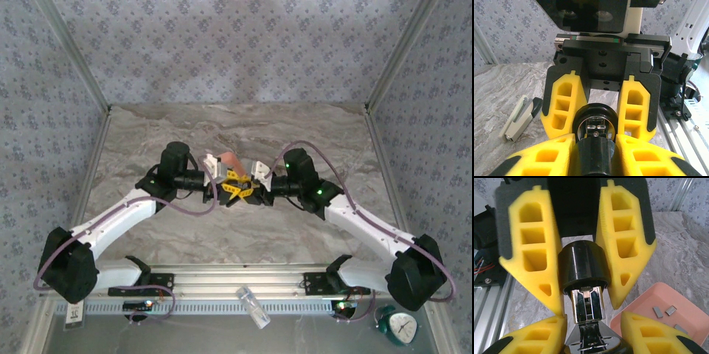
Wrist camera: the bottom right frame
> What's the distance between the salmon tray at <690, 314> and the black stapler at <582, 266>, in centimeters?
35.0
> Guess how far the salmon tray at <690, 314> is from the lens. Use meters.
0.315
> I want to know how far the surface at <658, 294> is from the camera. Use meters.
0.359
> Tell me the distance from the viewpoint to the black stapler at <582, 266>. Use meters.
0.067
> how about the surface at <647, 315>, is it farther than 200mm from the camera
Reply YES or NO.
YES.
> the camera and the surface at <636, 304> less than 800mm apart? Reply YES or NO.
YES.
